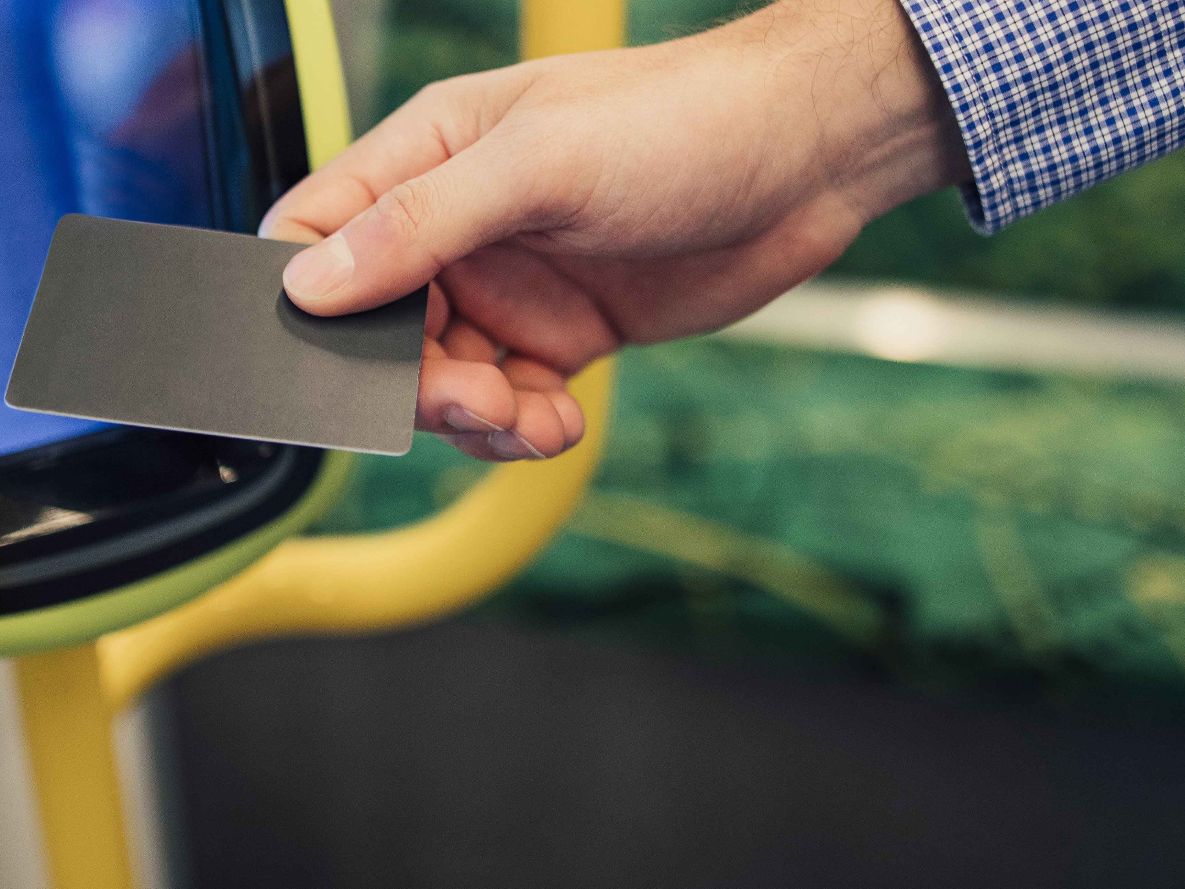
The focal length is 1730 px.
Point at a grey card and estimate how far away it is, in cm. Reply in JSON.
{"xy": [212, 343], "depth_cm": 35.2}
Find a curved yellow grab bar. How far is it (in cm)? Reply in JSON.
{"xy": [372, 565], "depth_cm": 53.3}
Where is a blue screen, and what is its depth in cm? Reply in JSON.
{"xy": [0, 177], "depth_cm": 37.0}
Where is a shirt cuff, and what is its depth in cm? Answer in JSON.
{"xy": [1060, 18], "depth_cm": 43.6}
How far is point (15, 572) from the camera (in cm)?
37.9
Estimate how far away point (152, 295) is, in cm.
35.4
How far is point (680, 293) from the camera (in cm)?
50.4
